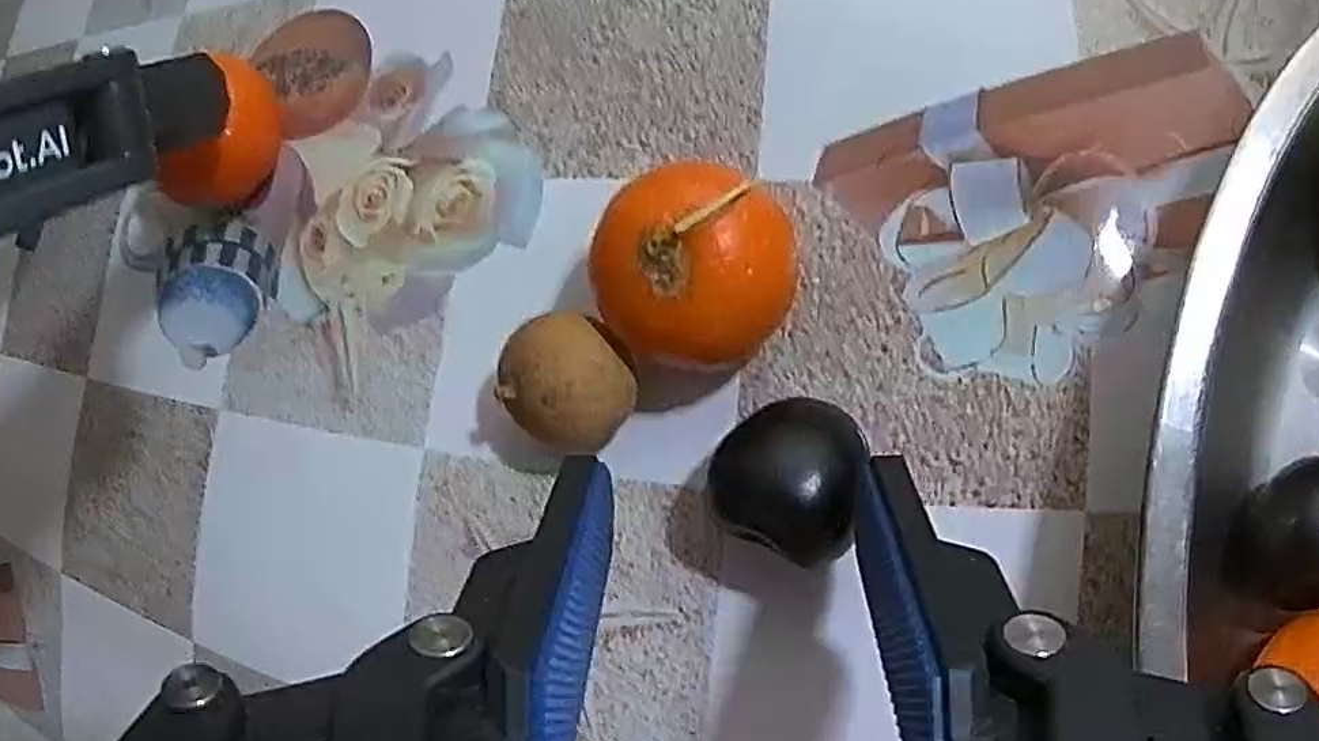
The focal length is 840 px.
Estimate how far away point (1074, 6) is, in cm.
16.4
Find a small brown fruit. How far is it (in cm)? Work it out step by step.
Location: (566, 384)
Opposite edges: (515, 332), (615, 432)
Size in the image = sqrt((615 - 515)^2 + (432 - 332)^2) = 141 px
Real size: about 2.5 cm
Depth = focal length * real size / size in the image = 840 * 2.5 / 141 = 14.9 cm
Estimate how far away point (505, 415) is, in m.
0.167
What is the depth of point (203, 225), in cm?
20.1
